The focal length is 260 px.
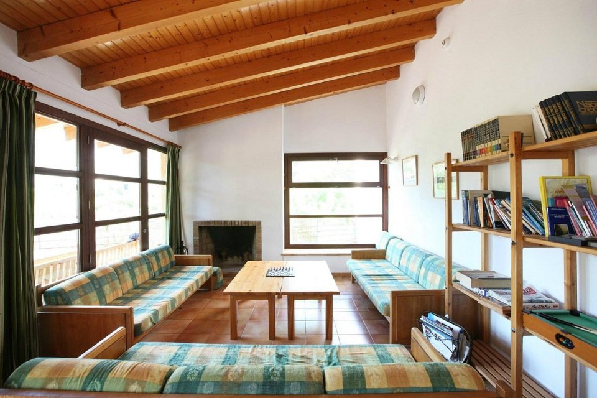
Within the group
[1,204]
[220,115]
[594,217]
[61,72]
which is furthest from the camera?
[220,115]

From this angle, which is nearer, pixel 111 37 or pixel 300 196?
pixel 111 37

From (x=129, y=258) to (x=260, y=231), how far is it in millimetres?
1935

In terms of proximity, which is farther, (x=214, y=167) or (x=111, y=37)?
(x=214, y=167)

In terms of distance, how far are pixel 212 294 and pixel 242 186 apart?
1.77 metres

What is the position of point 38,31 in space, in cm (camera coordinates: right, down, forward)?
(-194, -125, 191)

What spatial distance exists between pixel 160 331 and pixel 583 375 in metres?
3.26

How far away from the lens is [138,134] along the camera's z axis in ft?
11.4

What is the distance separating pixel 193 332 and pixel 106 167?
2.11m

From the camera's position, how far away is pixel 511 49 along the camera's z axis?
1.84 m

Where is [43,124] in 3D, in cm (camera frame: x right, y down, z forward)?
(-226, -66, 226)

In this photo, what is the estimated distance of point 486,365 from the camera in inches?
71.1

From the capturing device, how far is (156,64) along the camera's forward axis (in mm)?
2430

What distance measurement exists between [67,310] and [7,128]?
140 cm

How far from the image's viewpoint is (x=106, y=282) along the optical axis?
2471 millimetres

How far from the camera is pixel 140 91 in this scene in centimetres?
305

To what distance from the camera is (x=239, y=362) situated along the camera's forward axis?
1557 mm

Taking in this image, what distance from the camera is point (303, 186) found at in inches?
184

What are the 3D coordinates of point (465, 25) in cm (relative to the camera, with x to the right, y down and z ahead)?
(153, -159, 235)

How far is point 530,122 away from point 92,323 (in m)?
3.44

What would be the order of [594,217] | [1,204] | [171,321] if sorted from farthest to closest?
[171,321] → [1,204] → [594,217]

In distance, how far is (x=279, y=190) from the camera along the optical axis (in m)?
4.39

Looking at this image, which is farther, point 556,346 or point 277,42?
point 277,42
